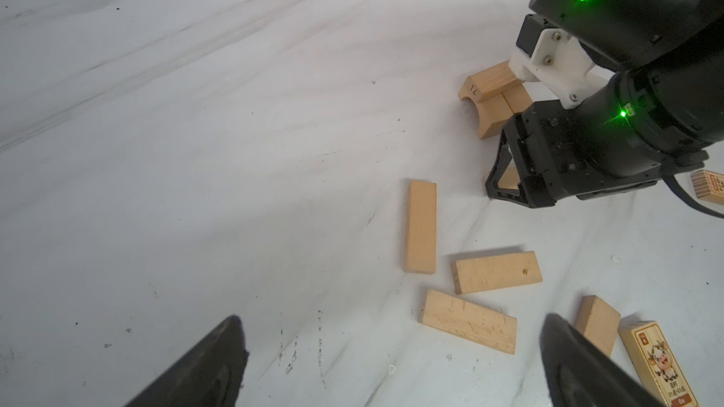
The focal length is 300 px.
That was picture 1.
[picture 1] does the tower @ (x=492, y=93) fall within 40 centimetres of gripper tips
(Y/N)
Y

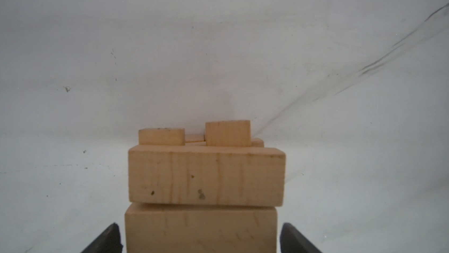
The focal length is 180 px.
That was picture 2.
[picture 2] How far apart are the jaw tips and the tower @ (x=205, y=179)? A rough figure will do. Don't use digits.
three centimetres

